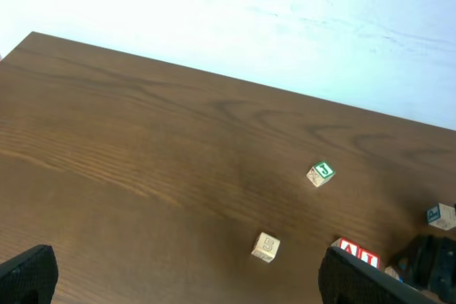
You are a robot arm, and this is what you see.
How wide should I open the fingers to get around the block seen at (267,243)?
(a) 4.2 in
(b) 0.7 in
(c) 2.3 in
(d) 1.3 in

(d)

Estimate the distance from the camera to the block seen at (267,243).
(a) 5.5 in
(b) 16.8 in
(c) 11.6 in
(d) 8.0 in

(b)

